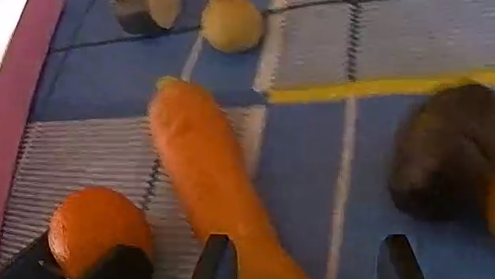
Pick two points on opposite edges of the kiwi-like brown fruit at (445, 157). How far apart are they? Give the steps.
True size ~ 3.9 cm
Opposite edges: (424, 218), (471, 82)
Apparent size = sqrt((471 - 424)**2 + (218 - 82)**2) = 144 px
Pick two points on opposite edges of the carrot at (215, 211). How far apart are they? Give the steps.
True size ~ 2.3 cm
Opposite edges: (191, 226), (254, 189)
Apparent size = sqrt((254 - 191)**2 + (226 - 189)**2) = 73 px
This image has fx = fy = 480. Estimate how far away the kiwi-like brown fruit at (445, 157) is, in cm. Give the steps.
Distance from the camera = focal length * true size / apparent size = 480 * 3.9 / 144 = 13.0 cm
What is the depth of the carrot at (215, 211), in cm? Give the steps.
Distance from the camera = focal length * true size / apparent size = 480 * 2.3 / 73 = 15.1 cm
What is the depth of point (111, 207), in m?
0.152
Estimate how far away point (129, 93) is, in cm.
21.9
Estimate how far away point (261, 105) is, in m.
0.188
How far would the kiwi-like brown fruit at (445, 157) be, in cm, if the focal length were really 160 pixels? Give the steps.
Distance from the camera = focal length * true size / apparent size = 160 * 3.9 / 144 = 4.3 cm
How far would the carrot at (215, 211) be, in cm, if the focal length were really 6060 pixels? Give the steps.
Distance from the camera = focal length * true size / apparent size = 6060 * 2.3 / 73 = 190.9 cm
